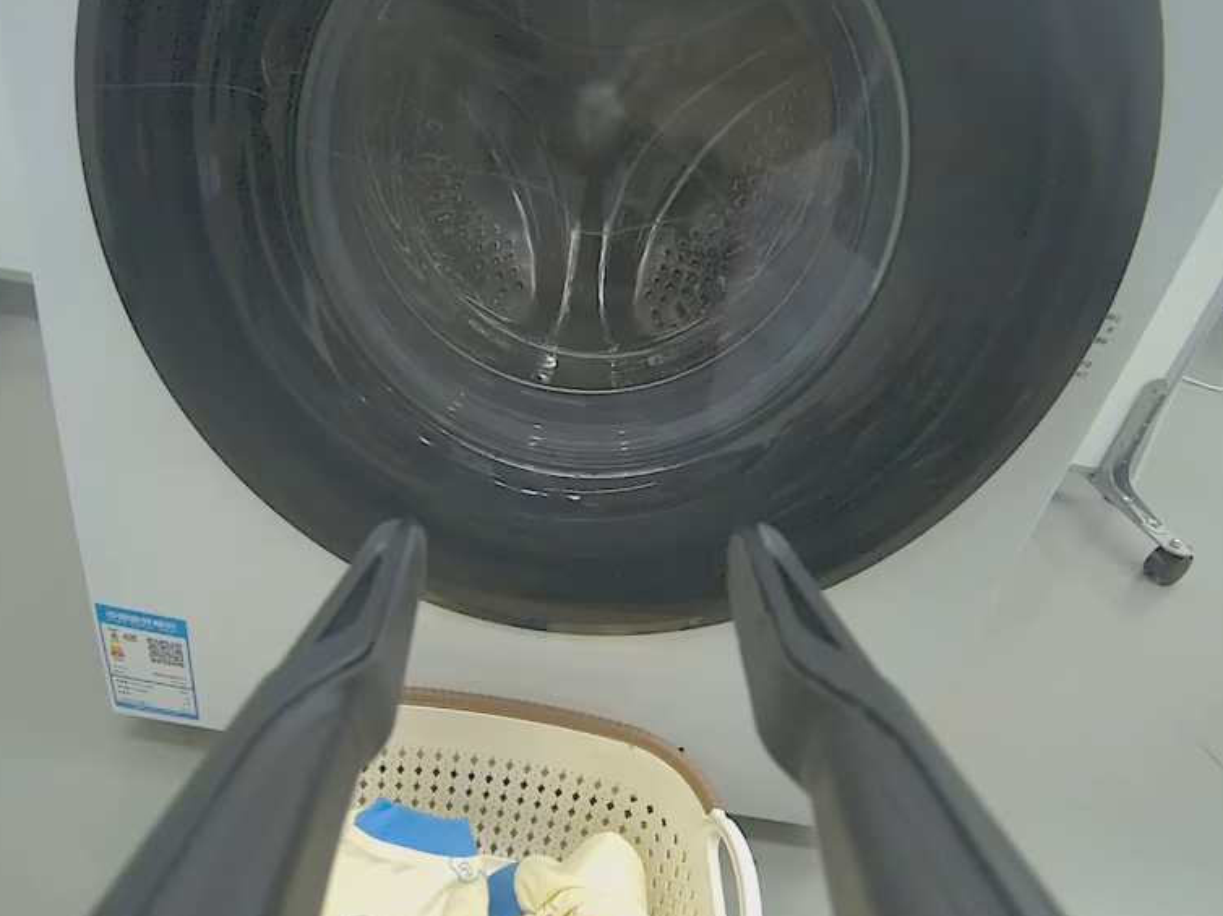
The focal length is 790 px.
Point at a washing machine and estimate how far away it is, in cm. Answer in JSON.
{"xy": [591, 177], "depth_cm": 44.2}
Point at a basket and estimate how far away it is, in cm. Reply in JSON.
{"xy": [547, 774], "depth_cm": 56.5}
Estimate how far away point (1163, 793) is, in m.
0.795
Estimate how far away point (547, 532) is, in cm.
47.3
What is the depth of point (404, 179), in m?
0.434
